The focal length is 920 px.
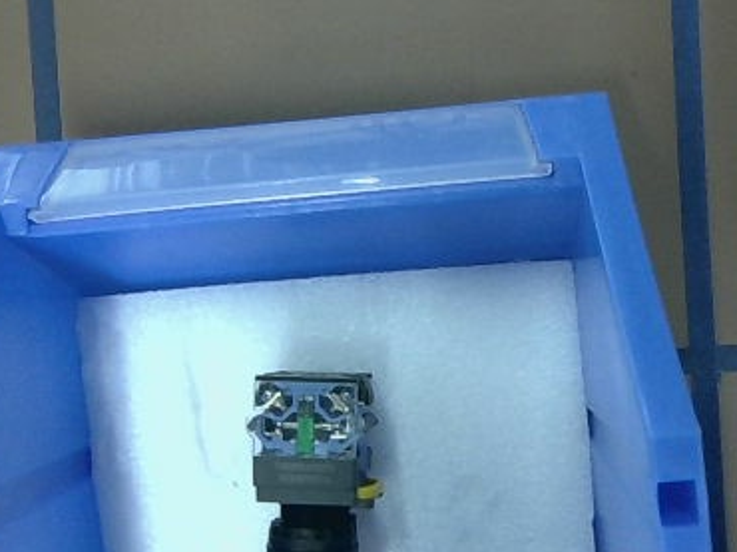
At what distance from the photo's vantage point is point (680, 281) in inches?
13.15

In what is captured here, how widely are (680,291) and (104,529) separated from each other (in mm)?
223

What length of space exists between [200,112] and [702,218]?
192mm

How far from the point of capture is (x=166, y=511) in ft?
1.074

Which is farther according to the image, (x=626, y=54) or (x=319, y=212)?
(x=626, y=54)

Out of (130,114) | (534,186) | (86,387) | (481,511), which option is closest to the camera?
(534,186)

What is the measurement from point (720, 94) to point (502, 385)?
5.33 inches

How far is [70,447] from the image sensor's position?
1.058ft

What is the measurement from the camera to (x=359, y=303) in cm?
32.1

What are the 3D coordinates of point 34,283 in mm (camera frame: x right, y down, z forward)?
(-107, 3, 310)

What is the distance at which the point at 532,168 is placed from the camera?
0.276 metres

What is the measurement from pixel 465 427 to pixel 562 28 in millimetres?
151

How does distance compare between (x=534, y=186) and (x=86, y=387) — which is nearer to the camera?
(x=534, y=186)

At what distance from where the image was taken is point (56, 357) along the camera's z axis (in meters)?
0.319

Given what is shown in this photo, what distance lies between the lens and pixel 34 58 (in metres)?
0.364

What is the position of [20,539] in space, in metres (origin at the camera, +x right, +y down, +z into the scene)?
(-0.105, 0.080, 0.289)

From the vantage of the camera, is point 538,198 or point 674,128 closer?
point 538,198

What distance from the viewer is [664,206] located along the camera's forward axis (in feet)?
1.099

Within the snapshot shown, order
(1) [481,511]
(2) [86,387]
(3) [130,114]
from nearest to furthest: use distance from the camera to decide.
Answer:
(1) [481,511] → (2) [86,387] → (3) [130,114]

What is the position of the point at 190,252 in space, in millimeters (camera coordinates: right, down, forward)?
(-58, -8, 308)

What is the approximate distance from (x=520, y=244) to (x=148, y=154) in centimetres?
12.4

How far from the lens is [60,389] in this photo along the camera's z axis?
0.320 metres

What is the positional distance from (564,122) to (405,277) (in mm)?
77
